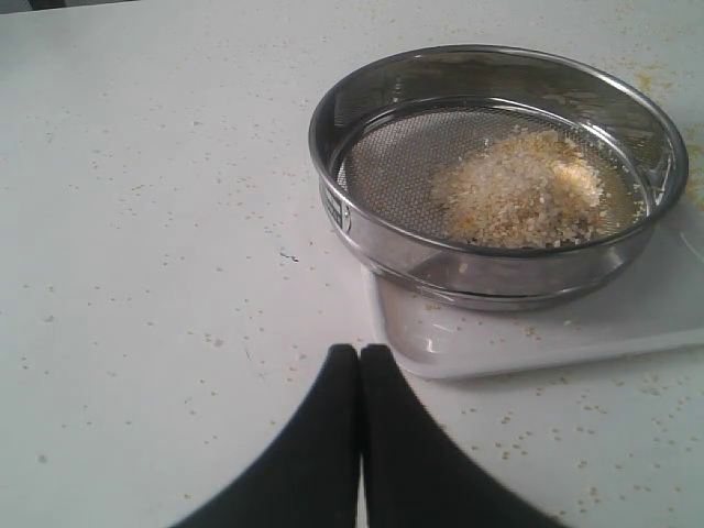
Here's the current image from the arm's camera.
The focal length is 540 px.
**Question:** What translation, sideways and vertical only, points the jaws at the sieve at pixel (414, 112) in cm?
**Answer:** right 4.5 centimeters; up 2.0 centimeters

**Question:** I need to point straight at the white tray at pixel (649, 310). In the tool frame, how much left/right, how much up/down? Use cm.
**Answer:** right 15.3 centimeters; down 6.2 centimeters

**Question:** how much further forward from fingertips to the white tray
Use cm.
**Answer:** roughly 15.2 centimeters

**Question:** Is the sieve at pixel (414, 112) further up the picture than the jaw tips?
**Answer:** yes

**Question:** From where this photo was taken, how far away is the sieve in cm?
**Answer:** roughly 39.7 centimeters

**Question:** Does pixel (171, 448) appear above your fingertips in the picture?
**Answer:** no

